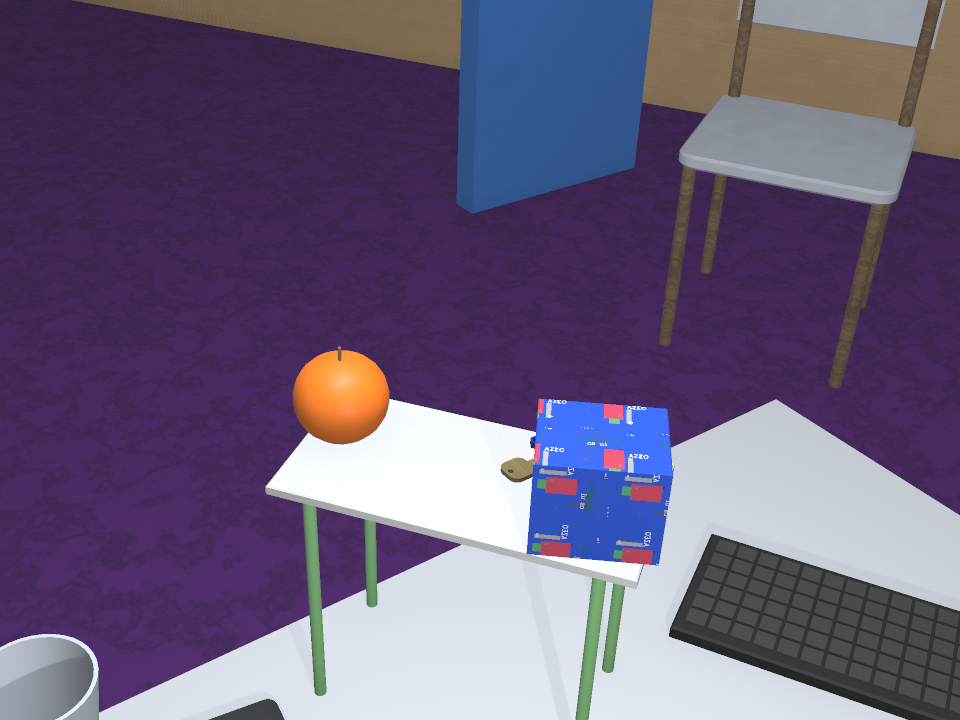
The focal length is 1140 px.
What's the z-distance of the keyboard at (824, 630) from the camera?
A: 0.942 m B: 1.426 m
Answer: A
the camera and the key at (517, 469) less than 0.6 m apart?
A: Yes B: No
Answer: B
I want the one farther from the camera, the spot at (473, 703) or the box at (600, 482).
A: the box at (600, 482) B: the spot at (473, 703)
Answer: B
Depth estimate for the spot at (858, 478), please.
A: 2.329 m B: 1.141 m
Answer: B
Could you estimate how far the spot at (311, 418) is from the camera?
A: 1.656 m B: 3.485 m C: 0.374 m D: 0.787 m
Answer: D
